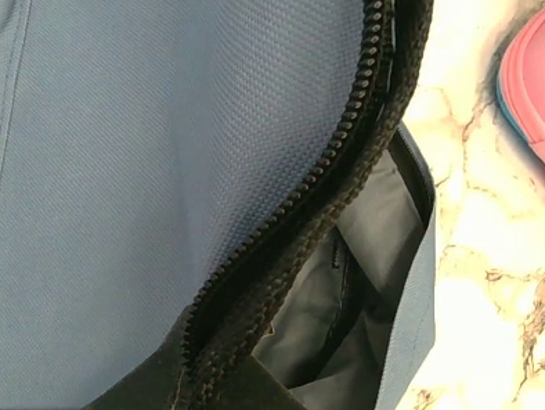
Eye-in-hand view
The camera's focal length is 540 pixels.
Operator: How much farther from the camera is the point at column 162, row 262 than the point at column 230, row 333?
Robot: About 15.8 cm.
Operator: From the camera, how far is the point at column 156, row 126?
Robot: Looks like 26.0 cm.
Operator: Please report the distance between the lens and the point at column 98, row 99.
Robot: Close to 26.2 cm.
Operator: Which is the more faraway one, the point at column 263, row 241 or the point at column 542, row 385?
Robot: The point at column 542, row 385 lies farther out.
